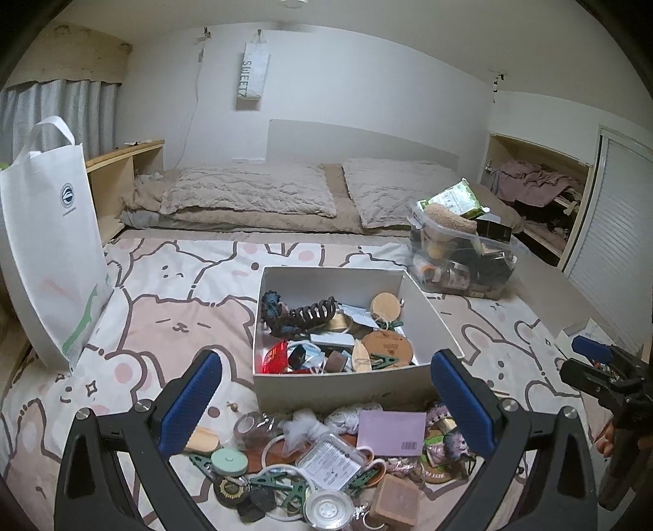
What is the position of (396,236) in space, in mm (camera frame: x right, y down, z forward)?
(305, -181, 1007)

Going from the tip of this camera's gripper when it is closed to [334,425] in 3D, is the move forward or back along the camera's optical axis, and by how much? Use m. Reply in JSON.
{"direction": "forward", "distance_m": 0.174}

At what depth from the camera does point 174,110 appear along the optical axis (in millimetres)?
888

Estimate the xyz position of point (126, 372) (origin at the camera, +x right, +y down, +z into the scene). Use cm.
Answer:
(-35.6, 16.7, 32.5)

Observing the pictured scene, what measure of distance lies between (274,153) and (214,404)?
118.0 cm

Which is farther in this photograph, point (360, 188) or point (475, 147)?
point (475, 147)

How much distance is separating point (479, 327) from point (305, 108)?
1.207 m

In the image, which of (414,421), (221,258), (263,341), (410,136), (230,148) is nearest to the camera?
(414,421)

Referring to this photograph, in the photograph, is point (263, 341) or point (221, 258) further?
point (221, 258)

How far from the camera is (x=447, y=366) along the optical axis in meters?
0.094

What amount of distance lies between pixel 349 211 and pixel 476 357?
2.378 feet

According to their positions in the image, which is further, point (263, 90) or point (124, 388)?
point (263, 90)

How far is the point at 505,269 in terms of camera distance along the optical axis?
0.638 m

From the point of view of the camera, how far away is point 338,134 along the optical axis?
115.1cm

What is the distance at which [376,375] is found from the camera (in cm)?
30.6

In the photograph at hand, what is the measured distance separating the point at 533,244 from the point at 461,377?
1.585 meters

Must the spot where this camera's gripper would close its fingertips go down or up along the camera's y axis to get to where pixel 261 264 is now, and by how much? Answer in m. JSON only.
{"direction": "up", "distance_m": 0.080}

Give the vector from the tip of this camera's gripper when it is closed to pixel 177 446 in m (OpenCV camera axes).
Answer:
(-0.051, 0.023, -0.069)

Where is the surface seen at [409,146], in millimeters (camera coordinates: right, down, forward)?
(494, -775, 1243)

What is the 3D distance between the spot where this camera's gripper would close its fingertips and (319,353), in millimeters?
310

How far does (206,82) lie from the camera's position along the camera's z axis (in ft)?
2.778

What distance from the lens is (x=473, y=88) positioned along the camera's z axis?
3.407 feet

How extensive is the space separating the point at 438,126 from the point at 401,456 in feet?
5.238

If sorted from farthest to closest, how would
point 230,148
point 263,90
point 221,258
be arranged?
point 230,148
point 263,90
point 221,258

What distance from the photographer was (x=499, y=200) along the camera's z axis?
4.018 ft

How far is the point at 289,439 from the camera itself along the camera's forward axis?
273 millimetres

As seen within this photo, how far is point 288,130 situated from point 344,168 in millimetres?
351
